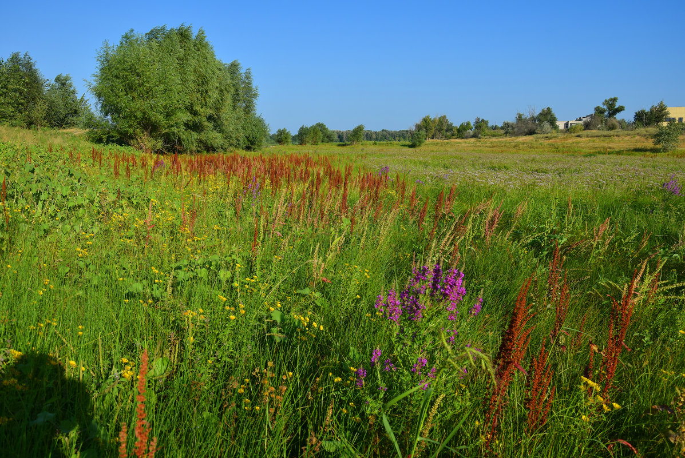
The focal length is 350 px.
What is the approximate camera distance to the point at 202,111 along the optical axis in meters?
28.6

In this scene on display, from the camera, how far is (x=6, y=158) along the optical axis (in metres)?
8.05

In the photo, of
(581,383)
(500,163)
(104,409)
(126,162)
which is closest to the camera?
(104,409)

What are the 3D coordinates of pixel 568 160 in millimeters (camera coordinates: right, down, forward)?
(13200, -3977, 20688)

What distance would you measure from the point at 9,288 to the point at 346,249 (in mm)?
2770

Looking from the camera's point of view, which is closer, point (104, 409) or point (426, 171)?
point (104, 409)

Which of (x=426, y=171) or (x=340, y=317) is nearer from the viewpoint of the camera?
(x=340, y=317)

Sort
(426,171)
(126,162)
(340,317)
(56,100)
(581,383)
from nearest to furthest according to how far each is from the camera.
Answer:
(581,383) → (340,317) → (126,162) → (426,171) → (56,100)

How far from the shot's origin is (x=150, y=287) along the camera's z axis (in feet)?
8.43

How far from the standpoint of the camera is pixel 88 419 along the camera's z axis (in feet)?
4.91

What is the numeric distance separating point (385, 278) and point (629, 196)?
676cm

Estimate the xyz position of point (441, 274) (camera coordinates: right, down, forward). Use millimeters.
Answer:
(538, 249, 1926)

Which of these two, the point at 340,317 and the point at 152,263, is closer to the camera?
the point at 340,317

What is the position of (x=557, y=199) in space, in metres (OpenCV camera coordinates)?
(4.19, -0.58, 6.92)

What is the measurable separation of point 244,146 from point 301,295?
4234 centimetres

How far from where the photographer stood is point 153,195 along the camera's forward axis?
221 inches

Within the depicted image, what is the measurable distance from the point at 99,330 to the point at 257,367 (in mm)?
1018

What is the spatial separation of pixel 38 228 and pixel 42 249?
496mm

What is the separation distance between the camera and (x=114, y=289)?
99.0 inches

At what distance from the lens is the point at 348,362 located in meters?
1.94

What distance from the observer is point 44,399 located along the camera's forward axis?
1540 mm

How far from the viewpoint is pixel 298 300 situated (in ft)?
9.00

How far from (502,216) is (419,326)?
5455mm
